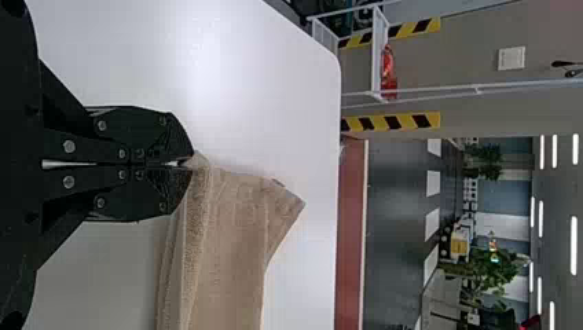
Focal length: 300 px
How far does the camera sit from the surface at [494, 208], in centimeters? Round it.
Roughly 1228cm.

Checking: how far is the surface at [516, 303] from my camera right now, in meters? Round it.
Roughly 10.52m.

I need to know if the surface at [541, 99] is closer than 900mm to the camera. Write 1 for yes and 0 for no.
0

